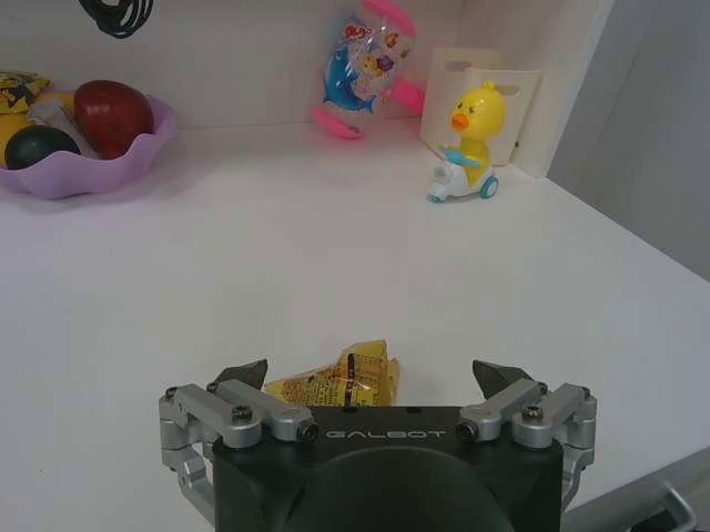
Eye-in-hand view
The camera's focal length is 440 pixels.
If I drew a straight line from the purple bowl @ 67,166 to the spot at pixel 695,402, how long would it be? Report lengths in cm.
51.8 cm or so.
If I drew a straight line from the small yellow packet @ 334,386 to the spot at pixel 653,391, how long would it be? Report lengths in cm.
22.5 cm or so.
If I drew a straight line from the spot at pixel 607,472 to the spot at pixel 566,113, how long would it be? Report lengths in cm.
41.8 cm or so.
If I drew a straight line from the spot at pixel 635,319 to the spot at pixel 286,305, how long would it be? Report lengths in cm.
27.9 cm or so.
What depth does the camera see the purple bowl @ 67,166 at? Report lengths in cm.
The camera is 37.9 cm from the purple bowl @ 67,166.
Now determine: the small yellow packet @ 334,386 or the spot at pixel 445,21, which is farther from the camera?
That's the spot at pixel 445,21.
